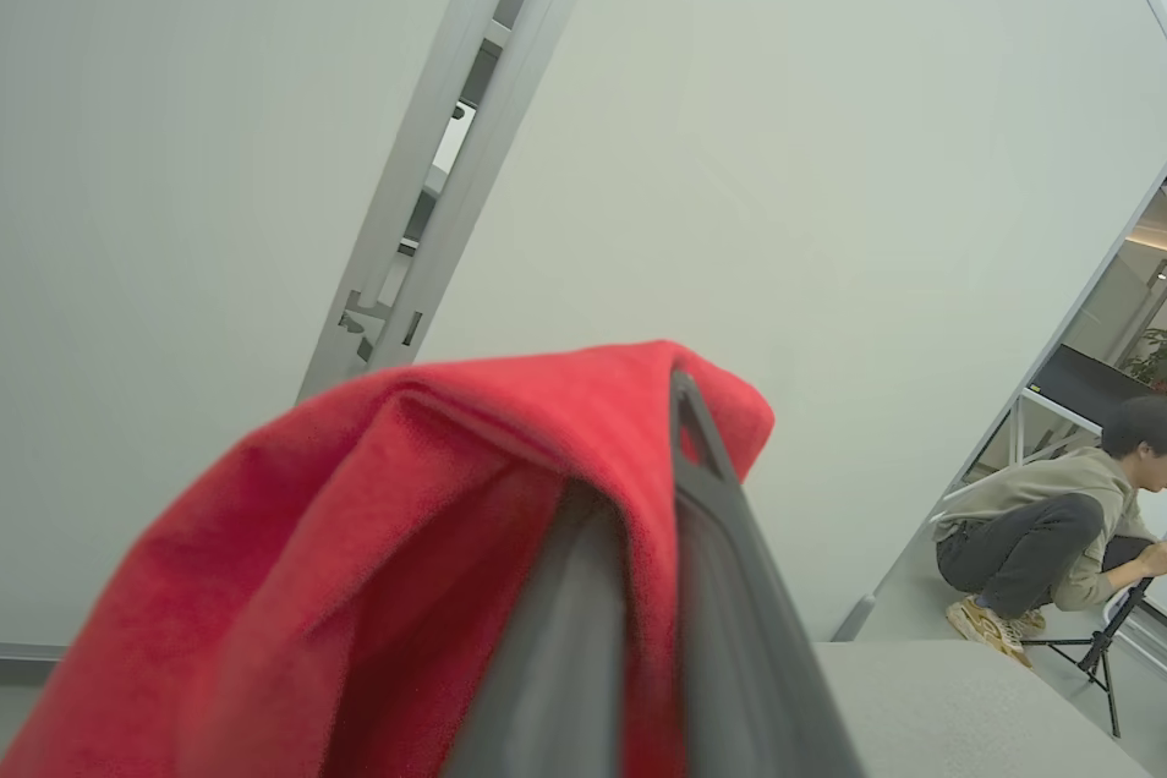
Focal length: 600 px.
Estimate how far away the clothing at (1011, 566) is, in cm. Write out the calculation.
Actual size ≈ 37.5 cm
Endpoints: (950, 583), (1082, 547)
Size in the image = √((1082 - 950)² + (583 - 547)²) = 137 px
Distance from the camera = focal length · actual size / size in the image = 600 · 37.5 / 137 = 164.2 cm
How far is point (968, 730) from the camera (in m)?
0.576
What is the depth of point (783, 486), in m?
0.907
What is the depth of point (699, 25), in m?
0.554
